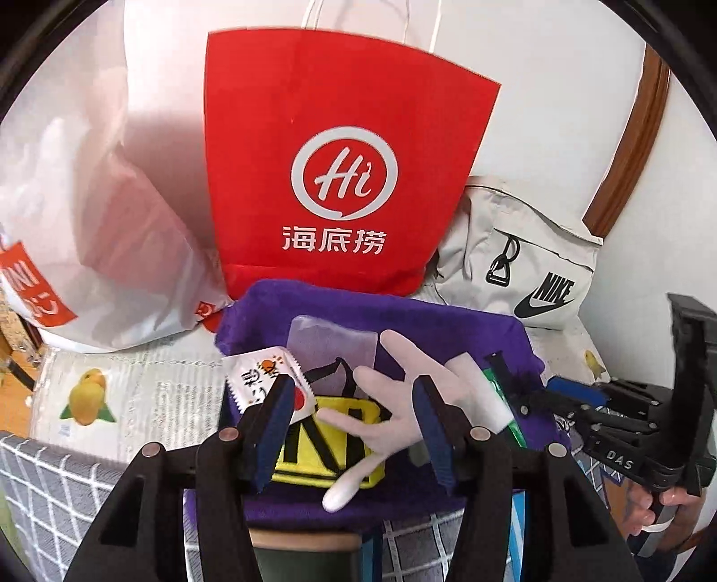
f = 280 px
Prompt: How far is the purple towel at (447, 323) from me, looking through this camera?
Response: Roughly 31.0 centimeters.

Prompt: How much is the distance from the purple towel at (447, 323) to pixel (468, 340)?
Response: Roughly 3.8 centimeters.

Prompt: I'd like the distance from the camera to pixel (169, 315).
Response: Roughly 22.0 centimeters.

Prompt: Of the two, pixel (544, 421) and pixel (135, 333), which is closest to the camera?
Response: Pixel (135, 333).

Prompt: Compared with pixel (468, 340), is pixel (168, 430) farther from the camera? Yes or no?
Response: No.

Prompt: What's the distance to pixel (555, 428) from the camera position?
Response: Roughly 22.6 centimeters.

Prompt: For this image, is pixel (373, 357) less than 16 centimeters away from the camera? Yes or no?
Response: No.

